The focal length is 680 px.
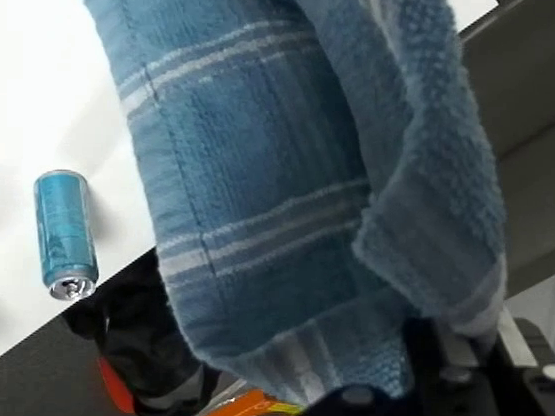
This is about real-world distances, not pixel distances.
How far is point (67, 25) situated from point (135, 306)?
0.769 m

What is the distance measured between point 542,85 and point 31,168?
117.7cm

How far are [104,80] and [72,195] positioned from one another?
0.170 m

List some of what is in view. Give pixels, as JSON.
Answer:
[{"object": "blue cloth", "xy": [243, 133]}]

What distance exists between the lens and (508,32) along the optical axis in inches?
55.61

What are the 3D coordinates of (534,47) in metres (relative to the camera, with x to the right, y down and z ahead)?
(0.558, -0.347, 1.474)

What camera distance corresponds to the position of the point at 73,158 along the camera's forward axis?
91.1 cm

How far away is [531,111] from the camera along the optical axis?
5.434ft

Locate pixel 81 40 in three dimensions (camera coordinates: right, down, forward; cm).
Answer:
(-20.7, -17.7, 76.6)

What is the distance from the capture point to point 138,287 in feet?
4.603

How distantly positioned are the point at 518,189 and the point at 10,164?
1309 millimetres

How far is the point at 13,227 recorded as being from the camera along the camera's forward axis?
996 mm

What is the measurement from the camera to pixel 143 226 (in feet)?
3.497

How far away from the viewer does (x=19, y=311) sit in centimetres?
117.7

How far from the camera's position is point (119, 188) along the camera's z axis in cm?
98.0
